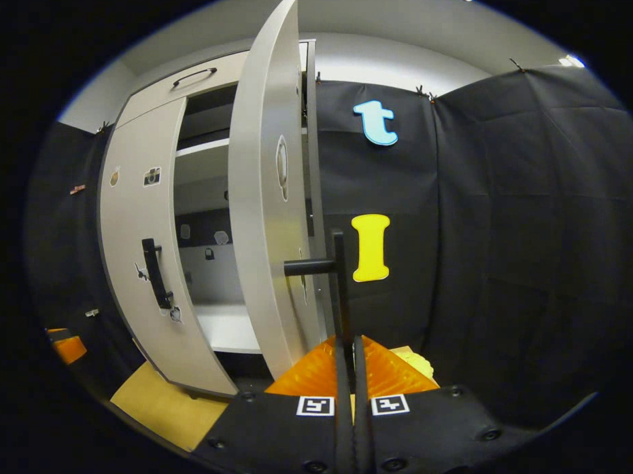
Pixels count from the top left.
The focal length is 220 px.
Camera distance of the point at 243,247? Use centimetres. 8.4
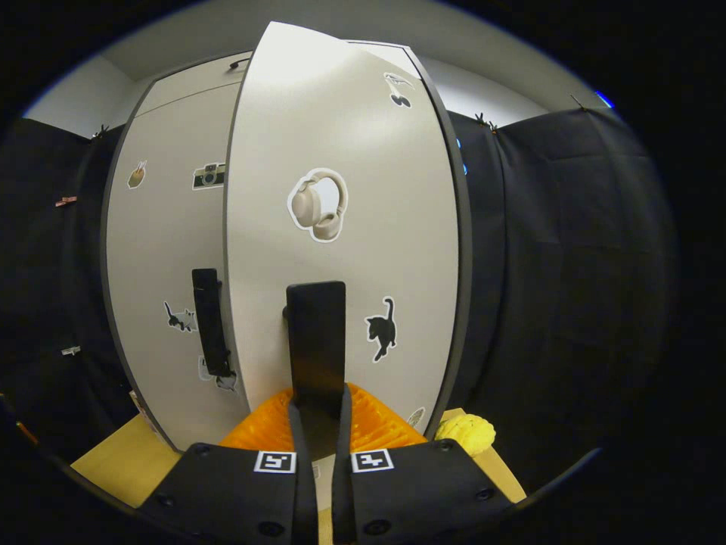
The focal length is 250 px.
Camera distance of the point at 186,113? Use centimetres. 20.2
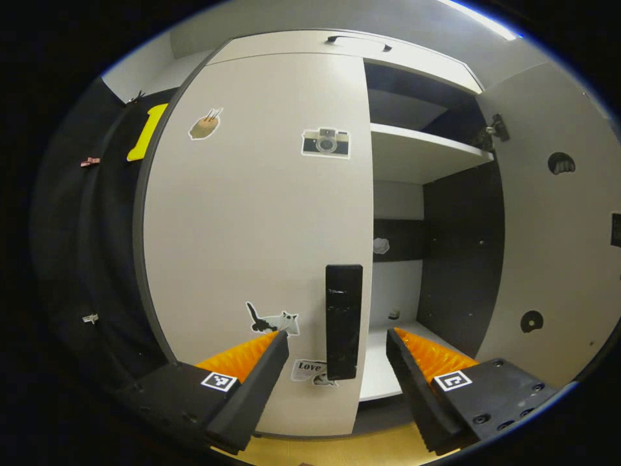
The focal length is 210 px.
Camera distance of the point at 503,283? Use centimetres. 21.0
